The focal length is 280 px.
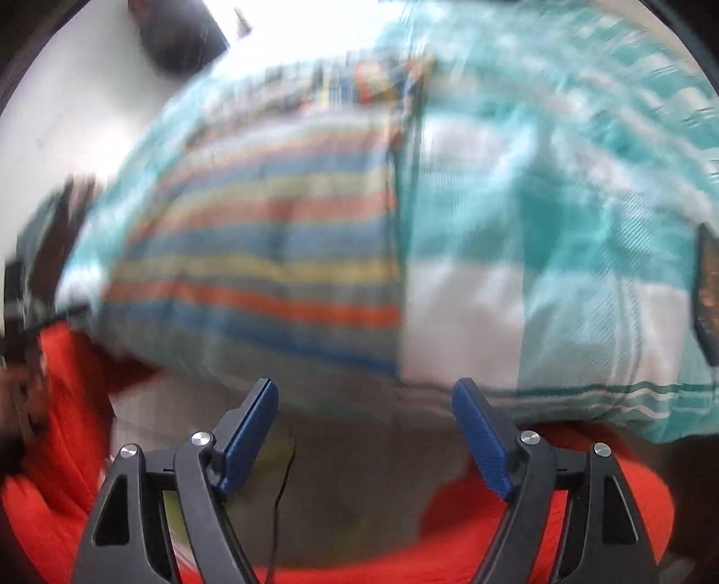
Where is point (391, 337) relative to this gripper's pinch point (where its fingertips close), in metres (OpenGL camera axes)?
(0.014, 0.021, -0.019)

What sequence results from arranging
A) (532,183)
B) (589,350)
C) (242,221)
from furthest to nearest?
1. (242,221)
2. (532,183)
3. (589,350)

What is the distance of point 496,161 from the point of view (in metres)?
0.168

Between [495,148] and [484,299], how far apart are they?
137 millimetres

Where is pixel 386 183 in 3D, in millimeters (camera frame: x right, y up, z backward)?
(16, 88, -180)

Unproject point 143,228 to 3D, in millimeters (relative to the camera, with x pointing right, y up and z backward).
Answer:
(-262, 95, -241)

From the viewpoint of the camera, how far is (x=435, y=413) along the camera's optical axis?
0.487 ft

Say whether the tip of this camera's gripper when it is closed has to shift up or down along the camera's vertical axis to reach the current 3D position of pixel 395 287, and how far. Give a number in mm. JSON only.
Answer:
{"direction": "up", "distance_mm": 48}

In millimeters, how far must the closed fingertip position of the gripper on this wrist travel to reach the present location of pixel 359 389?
30

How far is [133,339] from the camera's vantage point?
0.685 feet

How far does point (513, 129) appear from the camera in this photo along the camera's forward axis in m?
0.183

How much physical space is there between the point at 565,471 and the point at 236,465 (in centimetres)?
10.1

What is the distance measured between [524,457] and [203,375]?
22.4 centimetres

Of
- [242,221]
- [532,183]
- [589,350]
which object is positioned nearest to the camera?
[589,350]

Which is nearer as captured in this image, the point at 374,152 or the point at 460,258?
the point at 460,258

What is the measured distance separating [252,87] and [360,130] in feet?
1.118

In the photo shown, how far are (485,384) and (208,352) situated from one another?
0.189 metres

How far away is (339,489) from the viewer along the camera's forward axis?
447mm

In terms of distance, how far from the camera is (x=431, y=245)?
153 millimetres

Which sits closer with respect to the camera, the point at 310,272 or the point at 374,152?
the point at 310,272

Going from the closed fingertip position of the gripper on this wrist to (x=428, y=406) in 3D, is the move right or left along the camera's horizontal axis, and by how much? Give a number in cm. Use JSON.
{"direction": "right", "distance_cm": 3.6}

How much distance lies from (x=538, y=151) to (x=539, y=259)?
0.356 ft

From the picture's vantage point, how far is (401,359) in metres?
0.147

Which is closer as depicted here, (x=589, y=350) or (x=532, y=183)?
(x=589, y=350)

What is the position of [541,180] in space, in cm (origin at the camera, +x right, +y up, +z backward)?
(12.7, 9.1, -15.2)

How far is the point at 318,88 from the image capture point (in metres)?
0.284

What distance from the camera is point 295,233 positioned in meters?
0.182
